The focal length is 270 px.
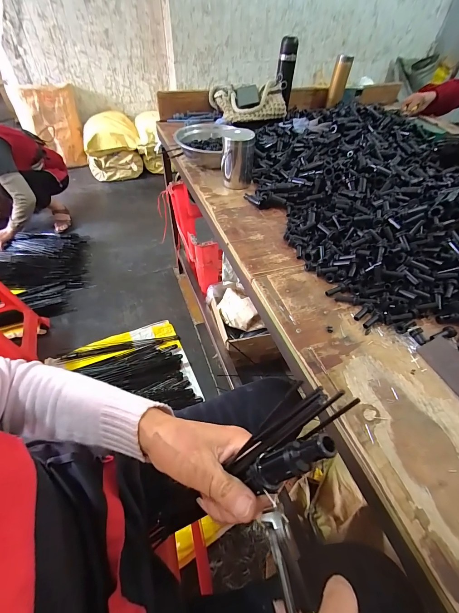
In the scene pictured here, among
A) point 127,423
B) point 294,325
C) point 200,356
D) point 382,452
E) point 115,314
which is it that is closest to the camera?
point 127,423

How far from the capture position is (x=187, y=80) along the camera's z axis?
2136 millimetres

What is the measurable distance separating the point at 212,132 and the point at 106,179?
63.01 inches

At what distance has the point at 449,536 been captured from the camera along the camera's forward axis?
0.890 ft

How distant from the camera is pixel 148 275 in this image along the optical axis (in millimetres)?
1518

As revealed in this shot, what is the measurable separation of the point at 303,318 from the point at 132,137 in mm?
2162

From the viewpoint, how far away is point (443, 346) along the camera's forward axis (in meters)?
0.397

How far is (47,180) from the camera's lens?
1.598 m

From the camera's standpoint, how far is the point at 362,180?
601mm

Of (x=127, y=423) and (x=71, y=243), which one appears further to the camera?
(x=71, y=243)

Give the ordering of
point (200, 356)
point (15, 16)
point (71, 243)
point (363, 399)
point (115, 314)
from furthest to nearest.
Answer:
point (15, 16)
point (71, 243)
point (115, 314)
point (200, 356)
point (363, 399)

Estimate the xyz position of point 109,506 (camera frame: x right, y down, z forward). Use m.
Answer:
(-0.153, 0.254, 0.347)

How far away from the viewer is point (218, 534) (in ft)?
2.612

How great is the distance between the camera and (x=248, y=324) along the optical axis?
104.0 cm

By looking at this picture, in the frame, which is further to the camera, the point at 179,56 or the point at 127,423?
the point at 179,56

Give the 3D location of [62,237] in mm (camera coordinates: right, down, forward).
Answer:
(-934, -387, 1527)

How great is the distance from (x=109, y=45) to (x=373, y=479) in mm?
2799

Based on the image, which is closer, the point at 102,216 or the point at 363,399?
the point at 363,399

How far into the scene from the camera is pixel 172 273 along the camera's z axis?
1.514m

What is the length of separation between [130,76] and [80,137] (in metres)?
0.623

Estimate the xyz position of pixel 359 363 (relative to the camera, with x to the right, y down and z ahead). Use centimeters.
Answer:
(18.9, 8.3, 39.7)

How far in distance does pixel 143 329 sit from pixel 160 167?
1.510 m

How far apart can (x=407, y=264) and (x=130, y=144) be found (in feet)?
7.085
